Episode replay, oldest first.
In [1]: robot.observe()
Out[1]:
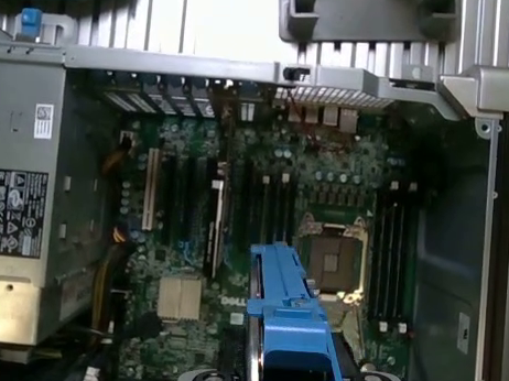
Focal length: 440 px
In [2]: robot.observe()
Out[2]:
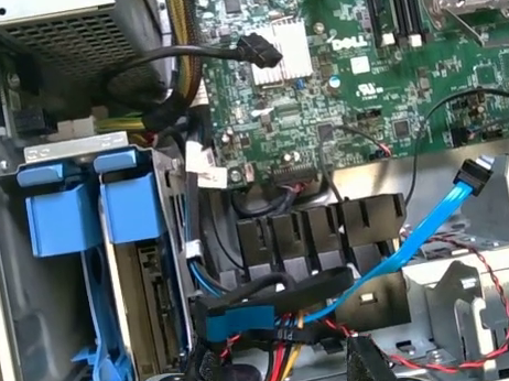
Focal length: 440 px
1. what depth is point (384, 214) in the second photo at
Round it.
25 cm.
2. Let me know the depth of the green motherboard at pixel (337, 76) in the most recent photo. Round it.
33 cm.
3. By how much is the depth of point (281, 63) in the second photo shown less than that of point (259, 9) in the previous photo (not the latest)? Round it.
17 cm.
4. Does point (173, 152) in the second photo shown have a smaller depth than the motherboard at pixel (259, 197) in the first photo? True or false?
True.
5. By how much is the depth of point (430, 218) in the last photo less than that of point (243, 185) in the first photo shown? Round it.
25 cm.
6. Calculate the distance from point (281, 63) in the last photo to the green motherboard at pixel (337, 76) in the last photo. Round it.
5 cm.
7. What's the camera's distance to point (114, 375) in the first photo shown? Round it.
46 cm.
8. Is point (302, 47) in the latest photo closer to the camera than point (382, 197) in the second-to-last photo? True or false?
True.
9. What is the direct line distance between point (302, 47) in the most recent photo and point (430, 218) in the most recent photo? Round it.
17 cm.
